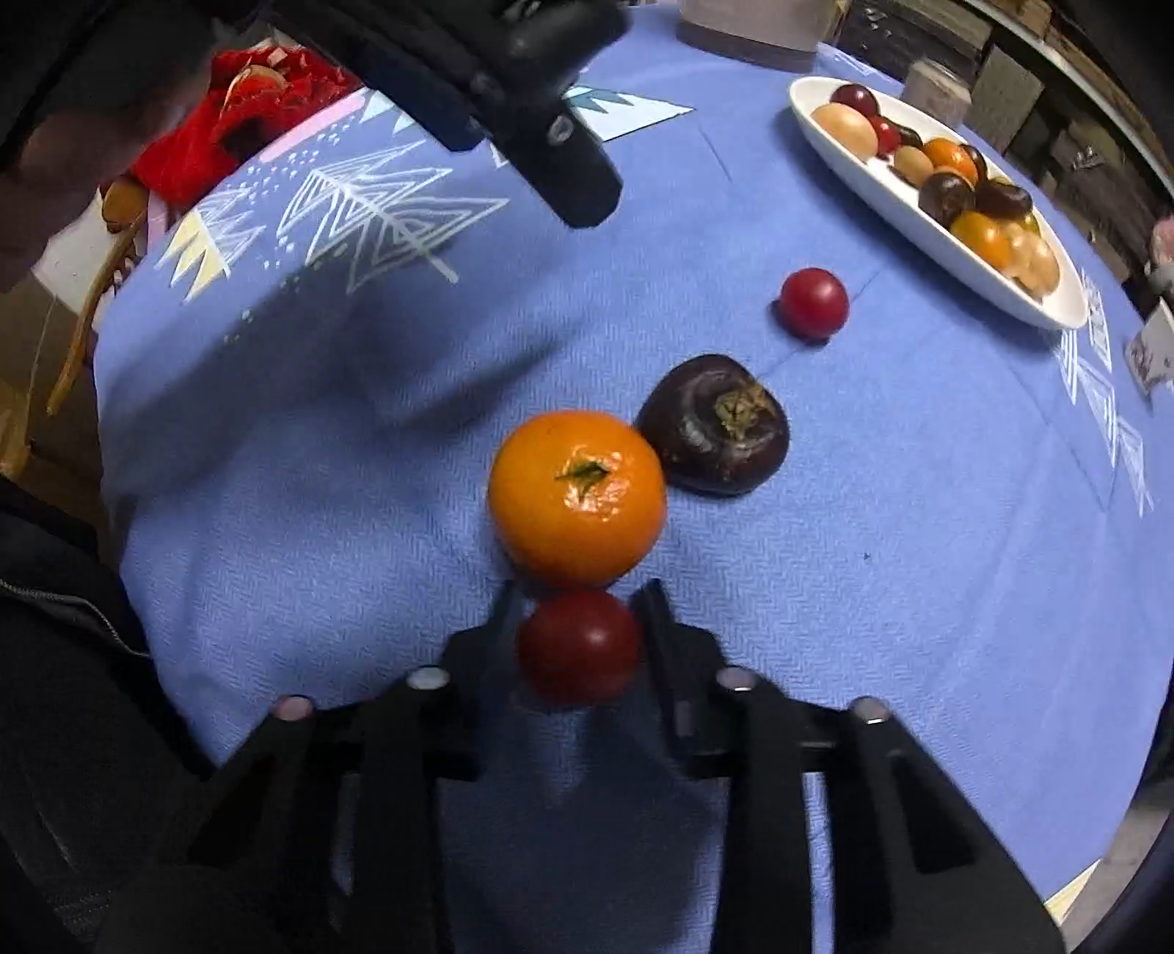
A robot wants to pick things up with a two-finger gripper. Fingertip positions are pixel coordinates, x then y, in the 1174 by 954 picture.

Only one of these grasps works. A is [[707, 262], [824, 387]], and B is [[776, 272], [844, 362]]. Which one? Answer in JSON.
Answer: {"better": "B", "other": "misses"}

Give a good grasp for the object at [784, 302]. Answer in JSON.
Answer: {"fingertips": [[755, 280], [860, 350]]}

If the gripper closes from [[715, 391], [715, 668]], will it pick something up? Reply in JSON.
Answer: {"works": false, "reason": "misses"}

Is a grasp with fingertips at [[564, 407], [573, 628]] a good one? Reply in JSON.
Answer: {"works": true}

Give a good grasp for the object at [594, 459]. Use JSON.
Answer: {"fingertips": [[457, 526], [697, 495]]}

